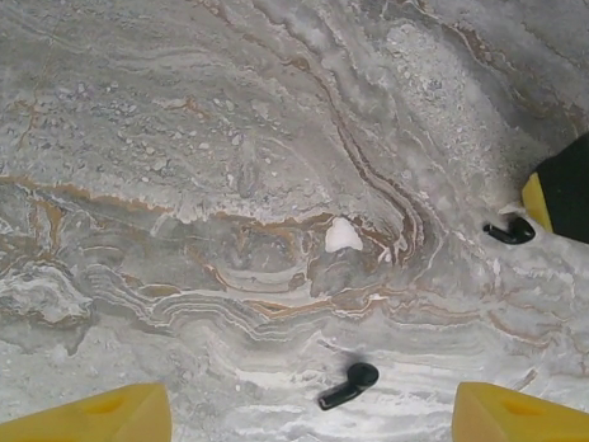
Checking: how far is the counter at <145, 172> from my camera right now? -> About 9 in from the camera.
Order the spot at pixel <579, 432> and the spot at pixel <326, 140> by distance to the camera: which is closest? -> That's the spot at pixel <579, 432>.
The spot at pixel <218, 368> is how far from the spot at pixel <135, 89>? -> My estimate is 5 in.
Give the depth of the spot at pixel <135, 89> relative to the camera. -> Around 9 in.
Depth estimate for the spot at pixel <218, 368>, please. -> The camera is 9 in from the spot at pixel <218, 368>.
